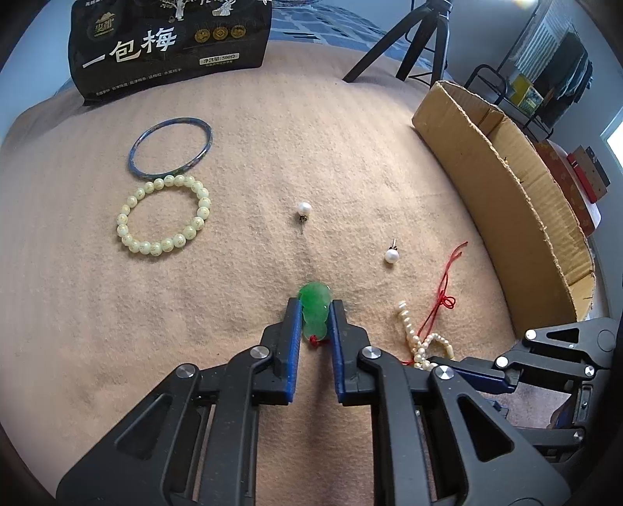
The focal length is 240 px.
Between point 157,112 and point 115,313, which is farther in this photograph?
point 157,112

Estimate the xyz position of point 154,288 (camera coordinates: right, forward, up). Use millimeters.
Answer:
(-84, 106, -23)

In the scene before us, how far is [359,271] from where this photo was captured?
0.136 m

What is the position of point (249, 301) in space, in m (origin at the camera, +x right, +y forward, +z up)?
(-0.032, 0.116, -0.028)

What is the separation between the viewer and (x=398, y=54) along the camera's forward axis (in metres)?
0.437

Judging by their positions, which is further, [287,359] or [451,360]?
[451,360]

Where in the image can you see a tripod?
(413, 43)

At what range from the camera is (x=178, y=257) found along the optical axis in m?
0.117

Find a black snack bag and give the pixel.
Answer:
(168, 43)

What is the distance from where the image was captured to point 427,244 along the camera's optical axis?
15.7cm

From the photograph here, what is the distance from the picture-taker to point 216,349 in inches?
4.01

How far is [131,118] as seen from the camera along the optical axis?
0.154 meters

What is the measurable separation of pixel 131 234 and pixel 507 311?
28.2cm

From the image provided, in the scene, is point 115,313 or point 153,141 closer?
point 115,313

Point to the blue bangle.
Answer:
(169, 149)

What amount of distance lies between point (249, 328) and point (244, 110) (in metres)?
0.177

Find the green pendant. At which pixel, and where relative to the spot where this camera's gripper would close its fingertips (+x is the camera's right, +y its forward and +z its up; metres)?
(315,306), offset (0.002, -0.012, 0.004)

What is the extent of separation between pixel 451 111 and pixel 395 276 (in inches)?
6.22

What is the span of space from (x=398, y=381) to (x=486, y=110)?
341 mm

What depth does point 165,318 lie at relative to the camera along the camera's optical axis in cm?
10.2

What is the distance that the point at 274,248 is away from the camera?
0.432 feet
